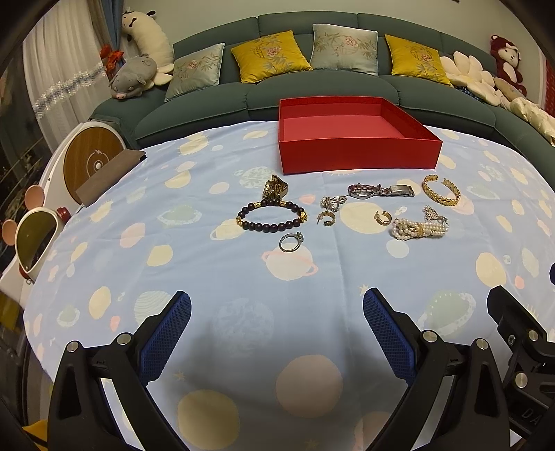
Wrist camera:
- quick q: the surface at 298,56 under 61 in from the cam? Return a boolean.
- True
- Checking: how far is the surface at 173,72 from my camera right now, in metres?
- 1.065 m.
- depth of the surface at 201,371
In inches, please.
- 5.2 in.
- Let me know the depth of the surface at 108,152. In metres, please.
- 0.833 m.
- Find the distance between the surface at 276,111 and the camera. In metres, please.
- 0.840 m.
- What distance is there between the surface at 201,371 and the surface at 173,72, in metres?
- 1.695 m.
